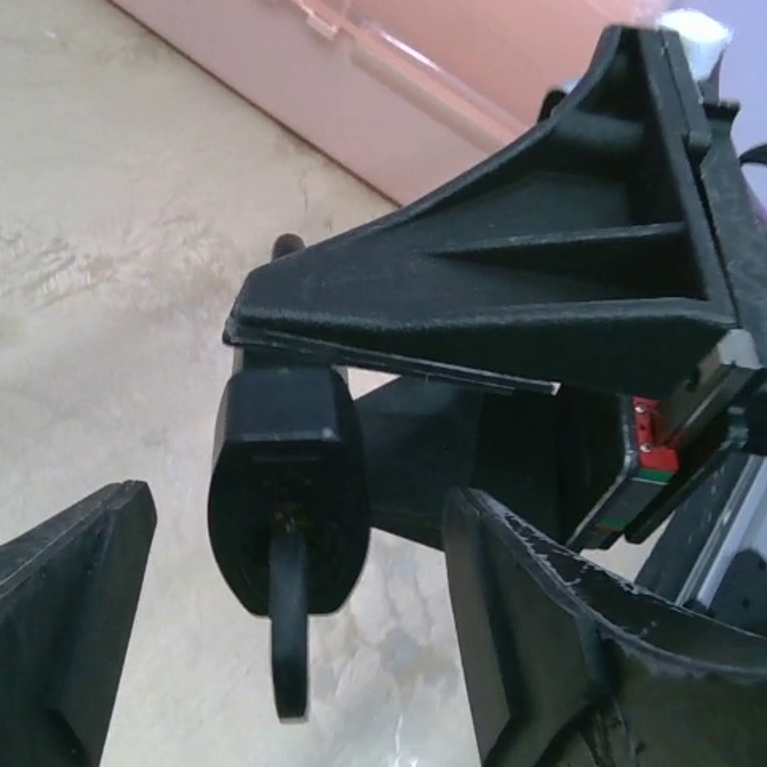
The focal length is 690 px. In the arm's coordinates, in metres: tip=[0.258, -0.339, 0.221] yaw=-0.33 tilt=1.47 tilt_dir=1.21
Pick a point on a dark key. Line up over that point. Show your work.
Dark key: pixel (288, 639)
Going straight down, the gripper lands at: (294, 502)
Error right in the picture ~ -0.008 m
Error up in the picture ~ -0.036 m
Picture right, in the arm's axes = (cos(yaw), sin(yaw)) = (cos(-0.33), sin(-0.33)) = (0.946, -0.324)
Picture up, in the arm's axes = (-sin(yaw), cos(yaw)) = (0.324, 0.946)
Move = error right * picture right + error up * picture up = -0.008 * (0.946, -0.324) + (-0.036) * (0.324, 0.946) = (-0.019, -0.031) m
Target = tip + move = (0.258, -0.339) + (-0.019, -0.031) = (0.239, -0.370) m
Length of the move = sqrt((-0.019)**2 + (-0.031)**2) = 0.036 m
Lined up before the move (within 0.02 m)? 0.036 >= 0.02, so no
